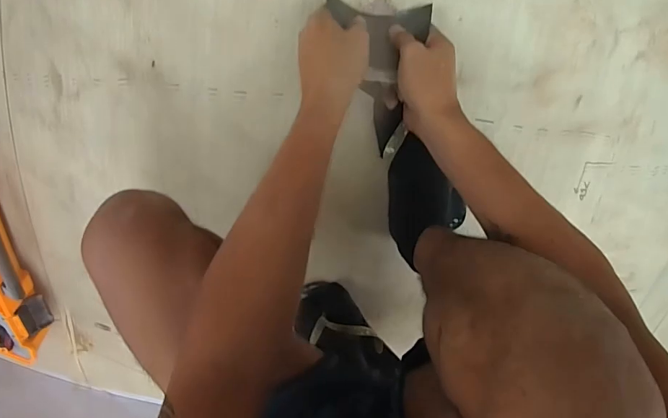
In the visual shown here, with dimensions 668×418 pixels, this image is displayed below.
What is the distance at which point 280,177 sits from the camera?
0.350 meters

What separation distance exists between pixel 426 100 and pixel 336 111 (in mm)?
93

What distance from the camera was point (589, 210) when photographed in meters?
0.633

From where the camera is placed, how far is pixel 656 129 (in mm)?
555

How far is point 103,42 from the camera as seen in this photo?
1.546ft

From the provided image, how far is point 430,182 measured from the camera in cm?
56.0

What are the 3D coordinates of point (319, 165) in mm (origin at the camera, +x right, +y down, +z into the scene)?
(-12, -36, 363)

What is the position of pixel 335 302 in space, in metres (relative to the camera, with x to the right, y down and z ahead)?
(0.003, 0.147, 0.684)

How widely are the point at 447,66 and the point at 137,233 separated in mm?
331

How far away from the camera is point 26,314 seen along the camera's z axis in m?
0.644

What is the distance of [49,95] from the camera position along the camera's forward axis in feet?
1.656

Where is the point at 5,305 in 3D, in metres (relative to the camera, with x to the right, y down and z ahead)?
(-0.540, 0.193, 0.582)

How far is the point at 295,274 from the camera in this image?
1.163 ft

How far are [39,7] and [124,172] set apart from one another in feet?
0.853

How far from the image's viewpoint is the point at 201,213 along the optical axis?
609 mm

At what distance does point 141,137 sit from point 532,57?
1.706 feet
